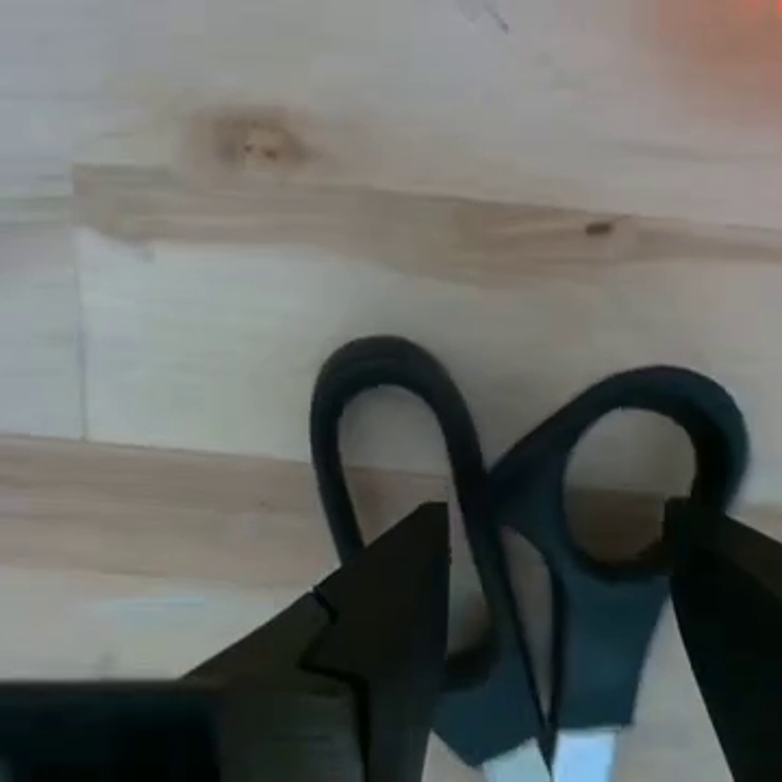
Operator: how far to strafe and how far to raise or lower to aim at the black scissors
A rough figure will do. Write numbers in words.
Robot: Left: one centimetre, down: five centimetres
